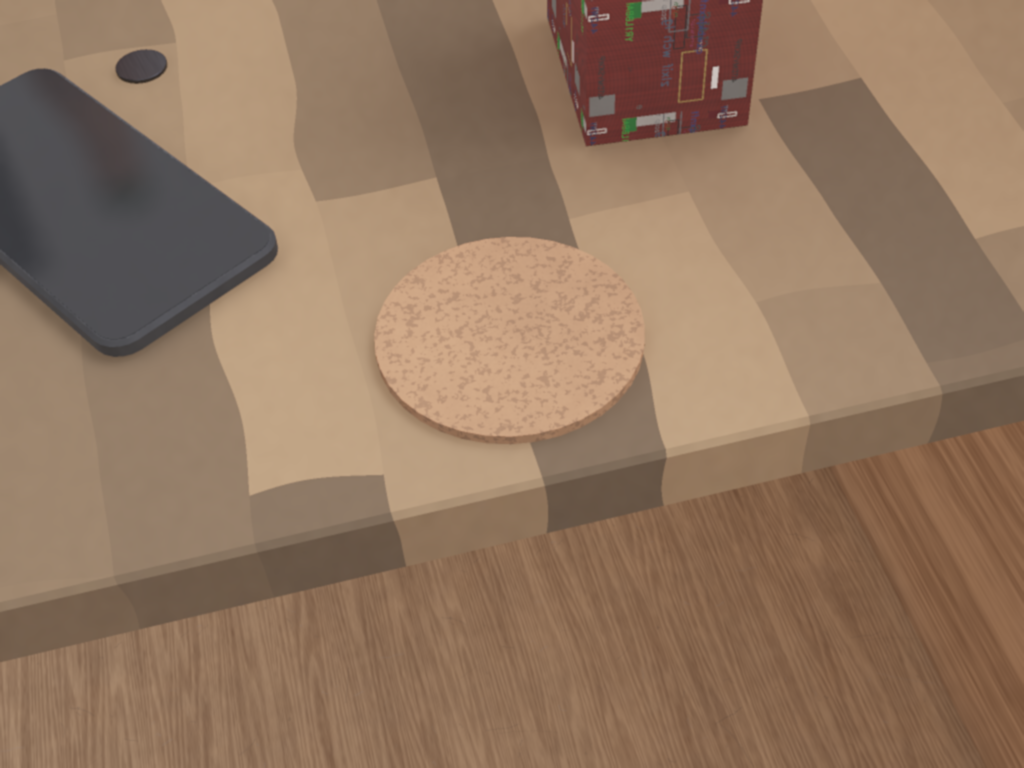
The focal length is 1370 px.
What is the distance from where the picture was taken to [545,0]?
0.591 meters

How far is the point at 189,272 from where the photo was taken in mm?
478

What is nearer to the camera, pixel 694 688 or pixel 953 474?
pixel 953 474

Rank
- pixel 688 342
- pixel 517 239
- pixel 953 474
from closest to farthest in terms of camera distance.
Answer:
pixel 688 342 < pixel 517 239 < pixel 953 474

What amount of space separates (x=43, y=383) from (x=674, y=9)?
25.3 cm

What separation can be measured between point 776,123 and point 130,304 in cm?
25.2

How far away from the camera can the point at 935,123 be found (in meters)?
0.529

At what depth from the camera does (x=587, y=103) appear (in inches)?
20.12

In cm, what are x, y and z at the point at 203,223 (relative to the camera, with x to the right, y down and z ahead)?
(-11.1, -5.8, 49.5)

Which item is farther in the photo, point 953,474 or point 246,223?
point 953,474

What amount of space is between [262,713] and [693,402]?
878 mm

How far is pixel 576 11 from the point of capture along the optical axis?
503 mm

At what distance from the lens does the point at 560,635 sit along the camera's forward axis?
126.5cm

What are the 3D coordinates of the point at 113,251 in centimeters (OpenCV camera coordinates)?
(-14.1, -4.7, 48.7)

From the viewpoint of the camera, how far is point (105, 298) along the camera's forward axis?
471 millimetres

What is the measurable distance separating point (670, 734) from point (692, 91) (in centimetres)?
80.2

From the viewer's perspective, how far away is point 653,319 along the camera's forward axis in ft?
1.534
